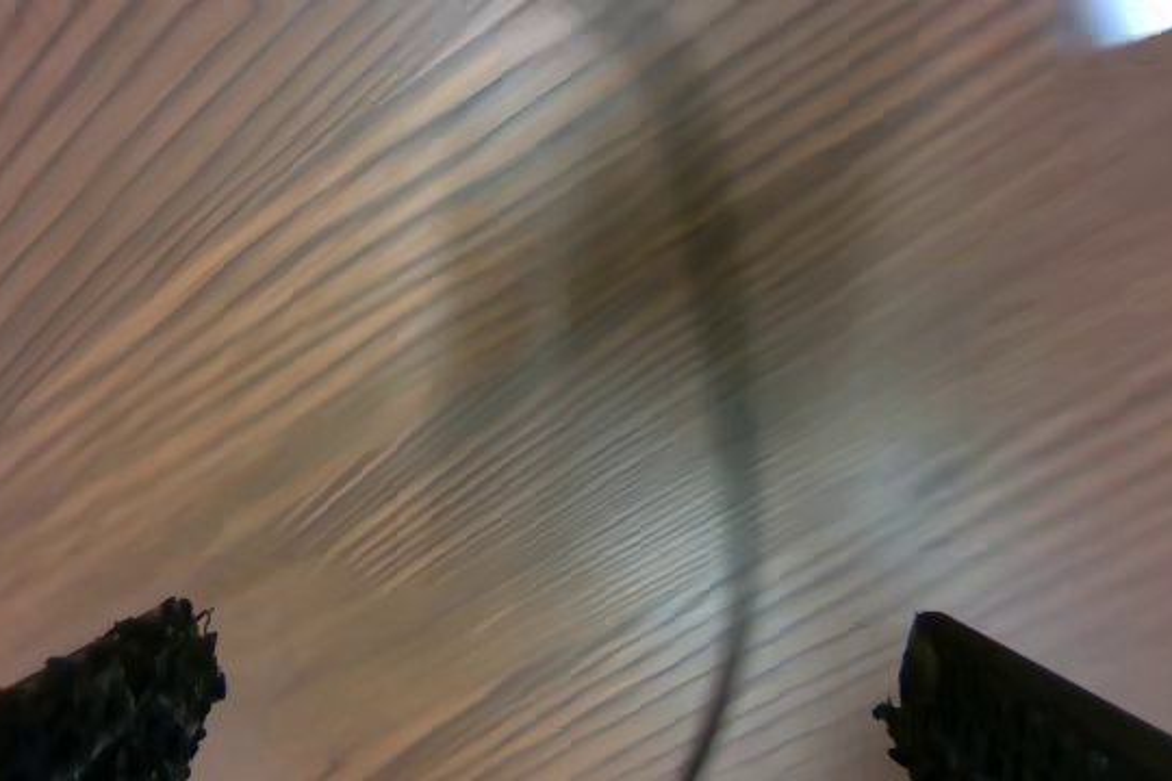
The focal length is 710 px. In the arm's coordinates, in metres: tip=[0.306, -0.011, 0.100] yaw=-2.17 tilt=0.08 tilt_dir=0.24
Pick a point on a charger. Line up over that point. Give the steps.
Charger: pixel (741, 478)
Going straight down, the gripper lands at: (590, 368)
Offset right in the image ≈ 0.044 m
Offset up in the image ≈ -0.033 m
Image right, in the arm's axes = (cos(yaw), sin(yaw)) = (cos(-2.17), sin(-2.17)) = (-0.564, -0.826)
Image up, in the arm's axes = (-sin(yaw), cos(yaw)) = (0.826, -0.564)
Move = offset right * image right + offset up * image up = 0.044 * (-0.564, -0.826) + (-0.033) * (0.826, -0.564) = (-0.052, -0.018) m
Goal = tip + move = (0.306, -0.011) + (-0.052, -0.018) = (0.254, -0.029) m
Distance to move = sqrt((-0.052)^2 + (-0.018)^2) = 0.055 m
Lined up to begin with (within 0.02 m)? 0.055 >= 0.02, so no
